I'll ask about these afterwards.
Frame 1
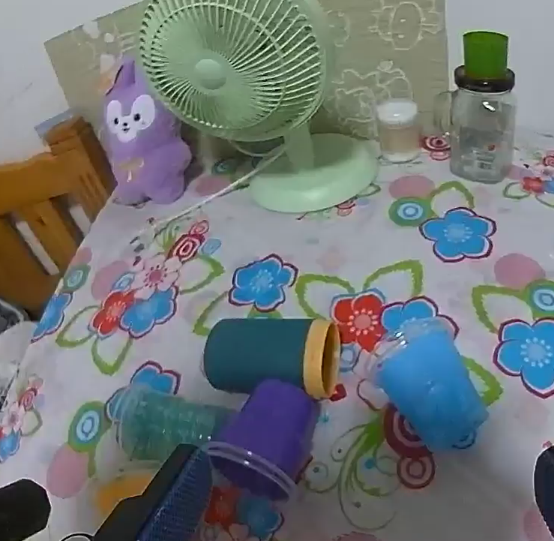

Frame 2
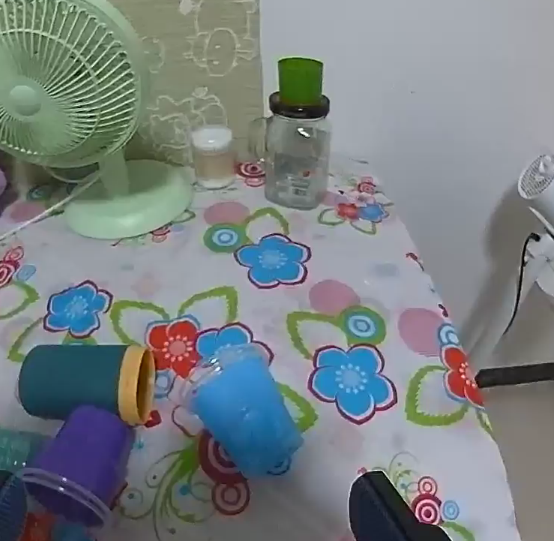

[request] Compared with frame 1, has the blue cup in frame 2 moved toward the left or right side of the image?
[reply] Left.
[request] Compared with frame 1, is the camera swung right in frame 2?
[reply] Yes.
